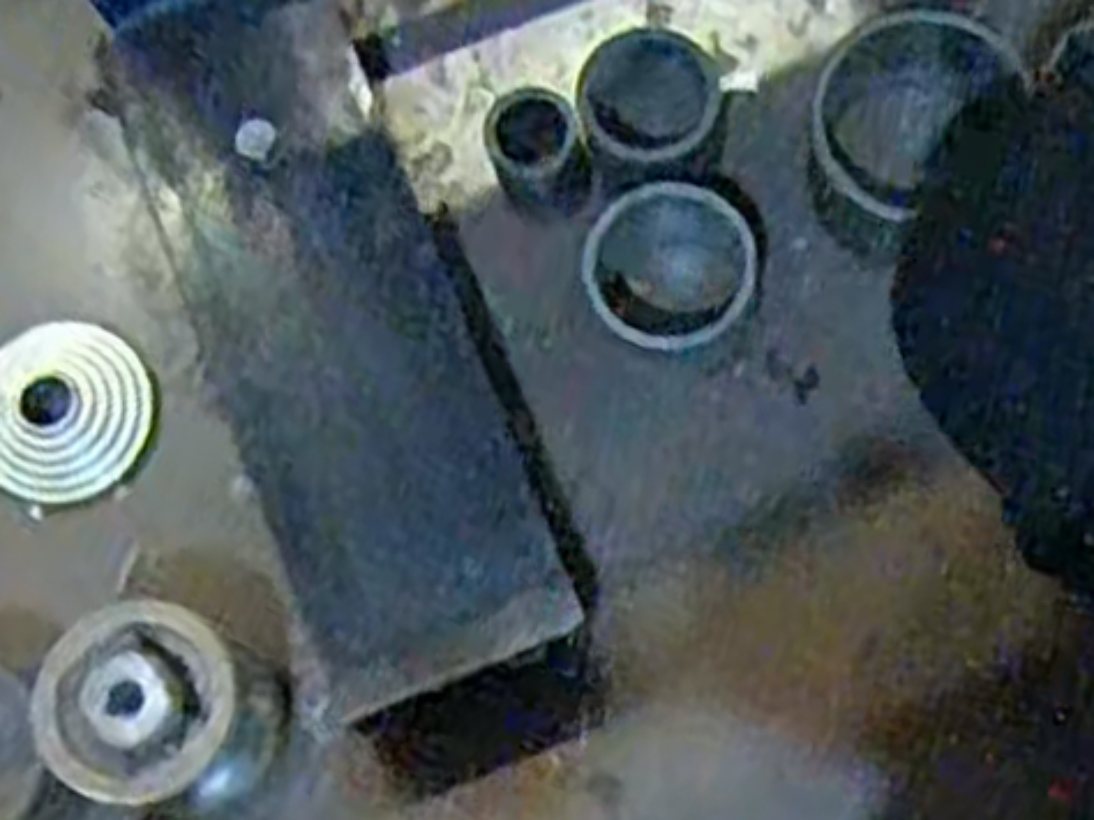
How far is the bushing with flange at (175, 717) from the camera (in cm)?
62.5
